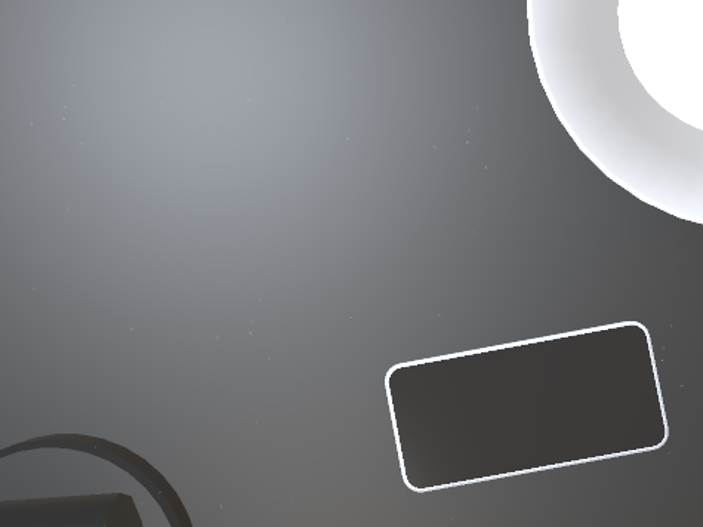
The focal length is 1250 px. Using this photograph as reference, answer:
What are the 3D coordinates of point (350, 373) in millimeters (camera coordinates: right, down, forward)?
(-1, 59, 673)

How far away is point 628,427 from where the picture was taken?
66.0cm

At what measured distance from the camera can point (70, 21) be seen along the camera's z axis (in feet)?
2.242

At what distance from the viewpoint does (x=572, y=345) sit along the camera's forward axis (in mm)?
662

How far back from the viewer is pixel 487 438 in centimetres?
66.2

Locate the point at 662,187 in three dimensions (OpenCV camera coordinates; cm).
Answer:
(16.2, -4.0, 65.3)

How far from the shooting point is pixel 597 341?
26.06 inches

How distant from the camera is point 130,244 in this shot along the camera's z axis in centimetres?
67.8

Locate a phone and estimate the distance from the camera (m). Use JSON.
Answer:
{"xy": [526, 406], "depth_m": 0.662}

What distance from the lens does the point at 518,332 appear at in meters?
0.671

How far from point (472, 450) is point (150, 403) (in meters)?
0.175

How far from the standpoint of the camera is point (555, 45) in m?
0.658
